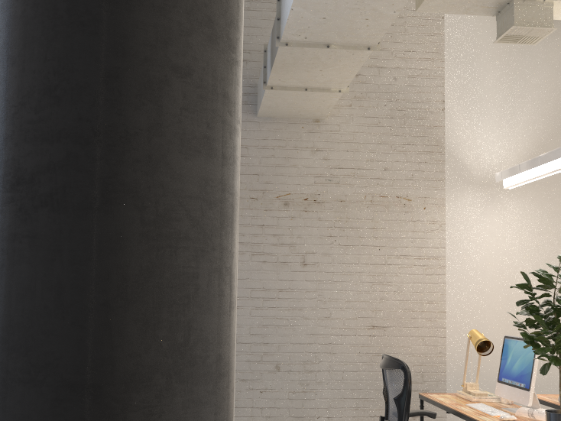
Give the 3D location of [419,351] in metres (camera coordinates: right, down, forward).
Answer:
(1.19, 1.21, 5.79)

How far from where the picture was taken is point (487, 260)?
235 inches

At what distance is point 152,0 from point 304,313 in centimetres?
466

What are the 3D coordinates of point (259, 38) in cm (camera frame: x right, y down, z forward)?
(-19, -150, 597)

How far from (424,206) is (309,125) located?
123cm

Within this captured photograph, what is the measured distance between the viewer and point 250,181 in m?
5.80

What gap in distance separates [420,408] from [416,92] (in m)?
2.71

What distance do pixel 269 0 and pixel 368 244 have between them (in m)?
2.31

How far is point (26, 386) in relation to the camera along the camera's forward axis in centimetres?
115

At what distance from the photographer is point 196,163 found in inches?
50.3

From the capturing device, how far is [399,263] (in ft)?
19.2

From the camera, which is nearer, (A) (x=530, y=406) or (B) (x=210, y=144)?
(B) (x=210, y=144)

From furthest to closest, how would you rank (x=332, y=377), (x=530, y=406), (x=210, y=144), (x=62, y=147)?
(x=332, y=377) → (x=530, y=406) → (x=210, y=144) → (x=62, y=147)

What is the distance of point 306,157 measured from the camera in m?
5.88

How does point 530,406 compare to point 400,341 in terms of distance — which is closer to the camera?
point 530,406

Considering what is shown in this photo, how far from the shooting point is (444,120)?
6.07m

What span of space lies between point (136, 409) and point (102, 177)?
410 mm

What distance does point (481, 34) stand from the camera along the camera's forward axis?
6208mm

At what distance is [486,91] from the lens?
615 centimetres

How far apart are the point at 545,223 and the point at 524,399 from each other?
2.24 metres

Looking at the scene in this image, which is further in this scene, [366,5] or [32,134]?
[366,5]

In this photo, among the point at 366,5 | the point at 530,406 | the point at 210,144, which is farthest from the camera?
the point at 530,406

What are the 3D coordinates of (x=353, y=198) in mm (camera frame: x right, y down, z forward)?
(630, -104, 5888)
